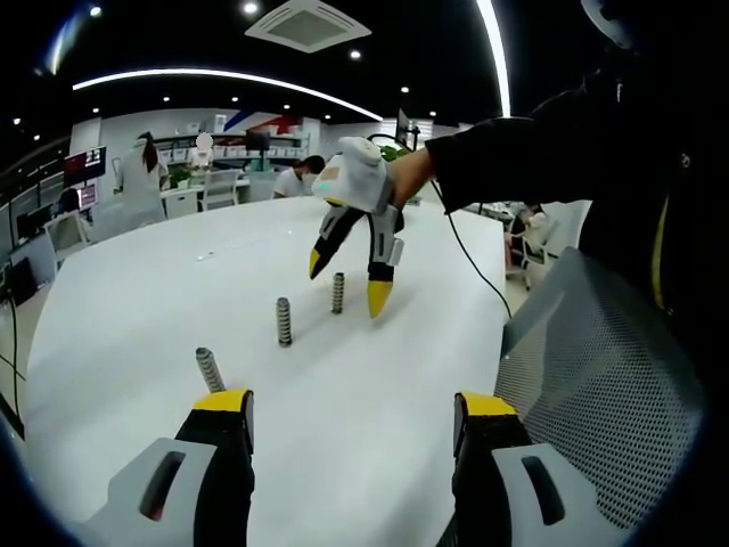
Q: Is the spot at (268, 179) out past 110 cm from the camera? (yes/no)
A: yes
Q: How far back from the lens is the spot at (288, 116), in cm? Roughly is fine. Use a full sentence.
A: Measured from the camera, the spot at (288, 116) is 520 cm away.
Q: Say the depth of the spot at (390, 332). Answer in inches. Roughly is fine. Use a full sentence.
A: Seen from the camera, the spot at (390, 332) lies at a depth of 12 in.
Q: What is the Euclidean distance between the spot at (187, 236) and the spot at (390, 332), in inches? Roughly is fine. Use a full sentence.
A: The distance of the spot at (187, 236) from the spot at (390, 332) is about 26 in.
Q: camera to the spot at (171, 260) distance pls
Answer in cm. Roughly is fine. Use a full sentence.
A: Looking through the camera, the spot at (171, 260) is about 43 cm away.
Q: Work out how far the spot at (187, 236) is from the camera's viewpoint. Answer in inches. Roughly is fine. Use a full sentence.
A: The spot at (187, 236) has a depth from the camera of 23 in.
